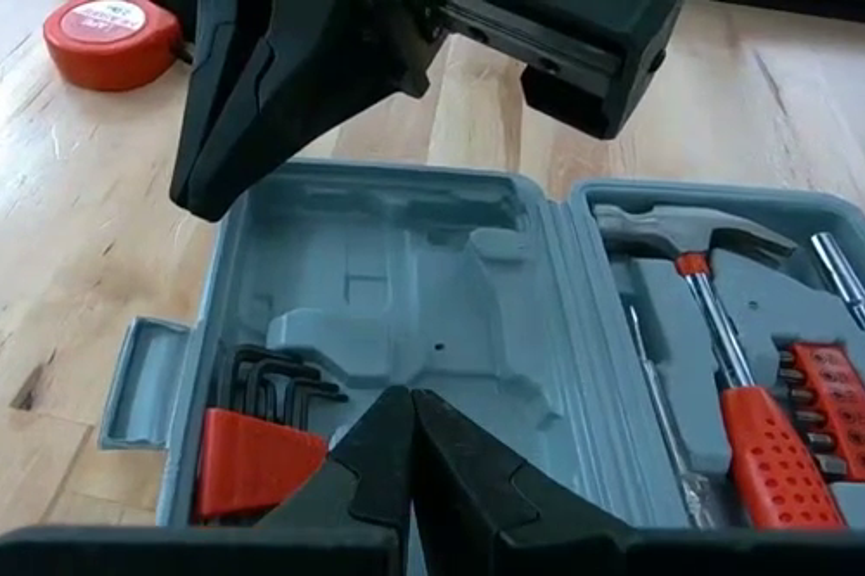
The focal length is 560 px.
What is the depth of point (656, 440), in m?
0.166
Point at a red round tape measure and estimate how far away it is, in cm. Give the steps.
Position in the image: (113, 37)
Endpoints: (47, 45), (175, 45)
Apparent span = 175 − 47 = 128 px
True span ≈ 6.1 cm
Distance = focal length × true span / apparent span = 560 × 6.1 / 128 = 26.7 cm
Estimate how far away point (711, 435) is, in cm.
17.3
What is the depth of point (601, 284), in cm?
19.7
